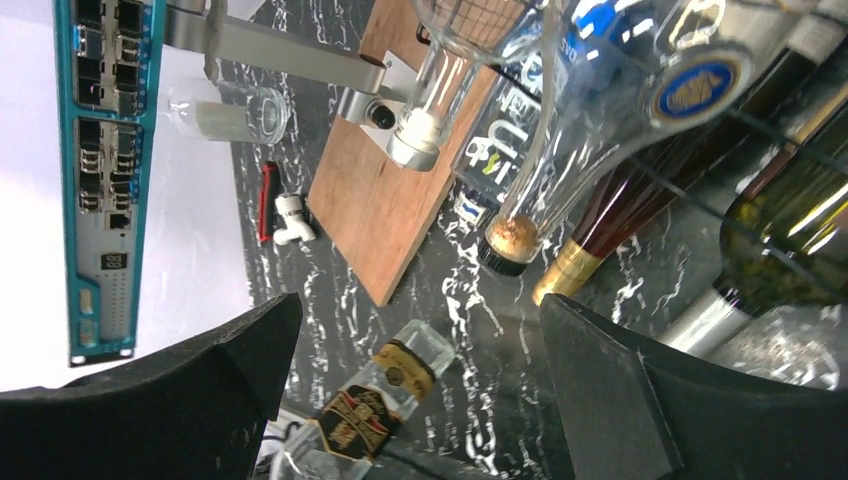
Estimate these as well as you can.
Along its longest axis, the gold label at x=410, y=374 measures 6.3 cm.
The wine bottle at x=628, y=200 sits 28.9 cm from the camera.
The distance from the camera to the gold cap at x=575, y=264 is 32.2 cm.
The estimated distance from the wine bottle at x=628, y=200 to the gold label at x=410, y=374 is 26.0 cm.
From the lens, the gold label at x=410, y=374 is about 43.0 cm away.
